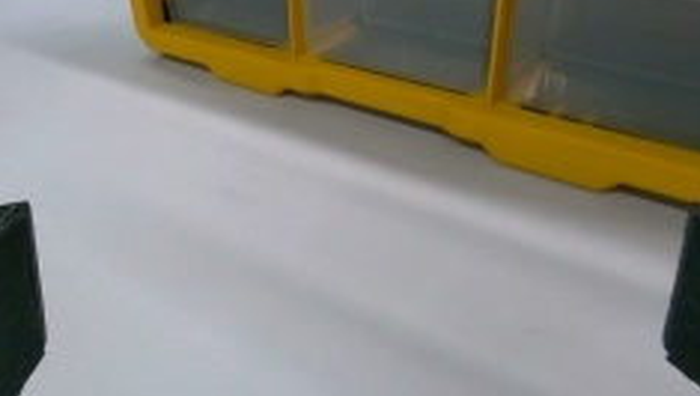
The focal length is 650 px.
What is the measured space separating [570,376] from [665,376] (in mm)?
29

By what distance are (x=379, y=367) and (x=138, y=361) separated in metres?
0.09

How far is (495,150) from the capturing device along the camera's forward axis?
1.041 feet

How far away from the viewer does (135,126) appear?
14.44 inches

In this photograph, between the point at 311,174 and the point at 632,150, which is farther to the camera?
the point at 311,174

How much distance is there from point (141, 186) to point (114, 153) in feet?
0.14

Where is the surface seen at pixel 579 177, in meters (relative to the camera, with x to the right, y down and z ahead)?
(0.102, -0.010, 0.299)

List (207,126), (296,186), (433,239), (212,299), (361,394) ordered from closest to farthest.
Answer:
(361,394) < (212,299) < (433,239) < (296,186) < (207,126)

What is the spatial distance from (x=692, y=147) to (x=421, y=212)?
11.5 cm

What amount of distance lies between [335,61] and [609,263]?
18.5 cm

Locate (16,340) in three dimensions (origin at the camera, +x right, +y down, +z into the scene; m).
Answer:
(-0.044, 0.019, 0.083)

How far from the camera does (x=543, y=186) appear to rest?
0.30 meters

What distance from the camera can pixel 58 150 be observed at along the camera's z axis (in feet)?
1.14

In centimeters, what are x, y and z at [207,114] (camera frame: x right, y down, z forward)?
(-8.4, -4.9, 37.4)

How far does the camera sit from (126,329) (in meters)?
0.24

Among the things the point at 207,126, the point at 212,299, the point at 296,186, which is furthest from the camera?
the point at 207,126

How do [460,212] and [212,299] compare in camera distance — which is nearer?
[212,299]

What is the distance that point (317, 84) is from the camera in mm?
367

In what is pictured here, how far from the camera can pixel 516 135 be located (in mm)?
307

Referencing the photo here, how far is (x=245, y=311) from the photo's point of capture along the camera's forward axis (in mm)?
243

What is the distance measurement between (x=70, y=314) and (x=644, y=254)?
0.22 meters

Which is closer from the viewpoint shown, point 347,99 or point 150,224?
point 150,224

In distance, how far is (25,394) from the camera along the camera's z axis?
21.3cm
